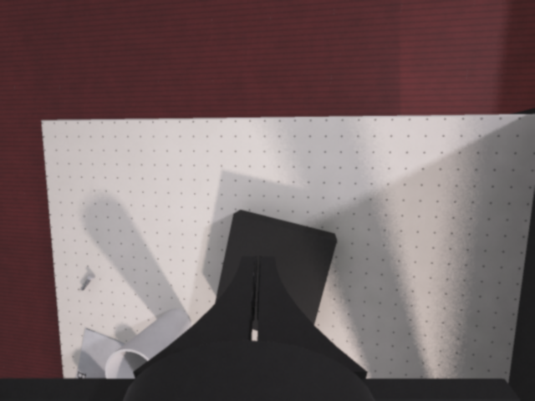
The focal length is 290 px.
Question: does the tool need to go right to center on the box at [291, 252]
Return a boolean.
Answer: true

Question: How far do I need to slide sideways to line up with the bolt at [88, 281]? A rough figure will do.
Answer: It comes to 282 mm to the left.

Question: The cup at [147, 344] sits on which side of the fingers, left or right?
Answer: Left, judging by the image.

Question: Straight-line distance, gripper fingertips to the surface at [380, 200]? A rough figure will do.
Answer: About 286 mm from the surface at [380, 200].

